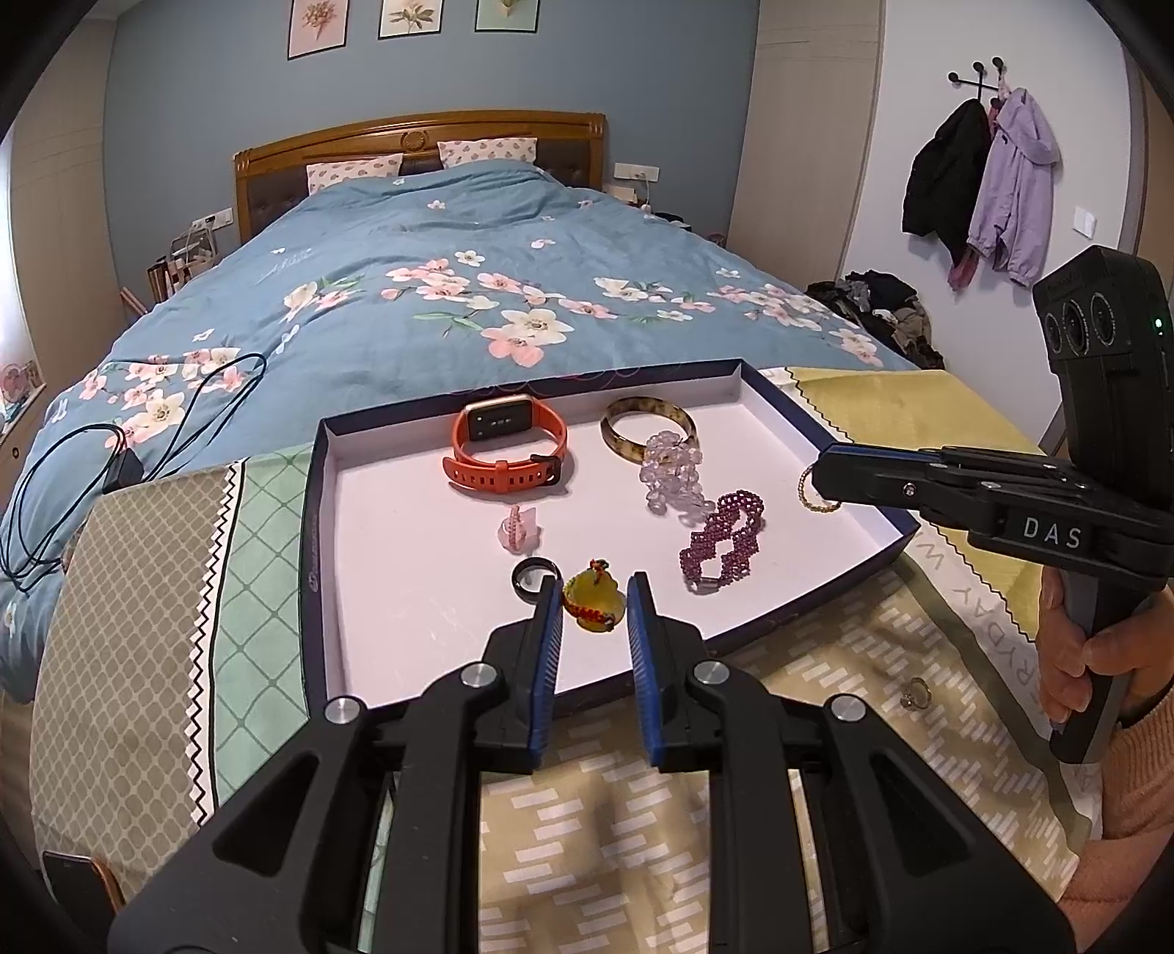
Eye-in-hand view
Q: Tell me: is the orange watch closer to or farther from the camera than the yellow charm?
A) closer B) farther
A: B
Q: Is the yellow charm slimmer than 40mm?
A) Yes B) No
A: A
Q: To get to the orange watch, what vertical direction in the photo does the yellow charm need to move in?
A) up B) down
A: A
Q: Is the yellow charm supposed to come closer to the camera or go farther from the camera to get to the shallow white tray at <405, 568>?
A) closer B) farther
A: B
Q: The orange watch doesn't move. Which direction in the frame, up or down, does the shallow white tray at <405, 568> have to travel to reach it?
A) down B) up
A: B
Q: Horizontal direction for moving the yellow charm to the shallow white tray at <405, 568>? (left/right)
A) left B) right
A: A
